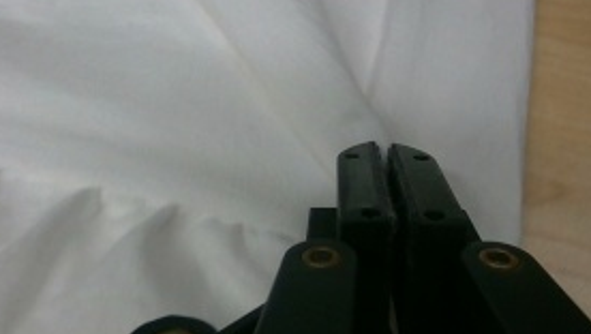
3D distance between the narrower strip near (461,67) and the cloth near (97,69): 10.1 cm
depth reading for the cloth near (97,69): 13.4 cm
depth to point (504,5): 14.0 cm
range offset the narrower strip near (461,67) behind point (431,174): 3.6 cm
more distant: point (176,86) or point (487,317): Point (176,86)
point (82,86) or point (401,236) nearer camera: Point (401,236)
